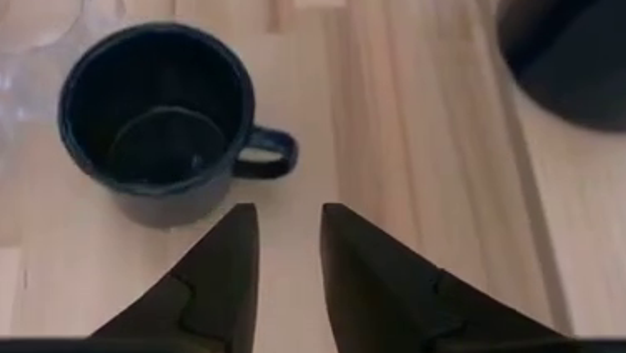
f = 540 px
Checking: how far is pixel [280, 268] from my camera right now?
around 342 mm
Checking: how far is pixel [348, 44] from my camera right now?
around 410 mm
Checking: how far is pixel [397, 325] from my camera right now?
around 74 mm
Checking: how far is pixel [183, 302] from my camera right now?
around 66 mm
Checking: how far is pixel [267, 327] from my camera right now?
around 329 mm
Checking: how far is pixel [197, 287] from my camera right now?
around 70 mm
